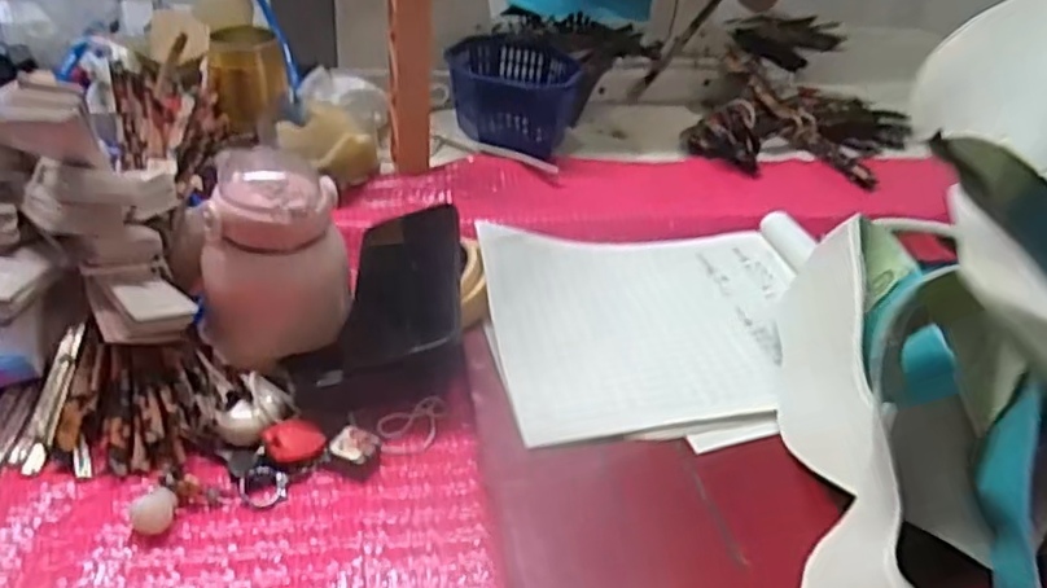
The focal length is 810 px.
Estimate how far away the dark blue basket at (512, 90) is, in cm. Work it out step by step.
Endpoints: (449, 76), (581, 76)
Physical size ~ 12.8 cm
Size in pixels = 581 - 449 = 132 px
Distance = focal length * physical size / size in pixels = 810 * 12.8 / 132 = 78.5 cm
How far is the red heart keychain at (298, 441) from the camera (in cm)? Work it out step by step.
Endpoints: (262, 441), (326, 441)
Physical size ~ 3.8 cm
Size in pixels = 326 - 262 = 64 px
Distance = focal length * physical size / size in pixels = 810 * 3.8 / 64 = 48.1 cm
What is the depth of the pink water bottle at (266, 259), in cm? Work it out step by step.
Endpoints: (264, 145), (264, 371)
Physical size ~ 14.5 cm
Size in pixels = 371 - 145 = 226 px
Distance = focal length * physical size / size in pixels = 810 * 14.5 / 226 = 52.0 cm
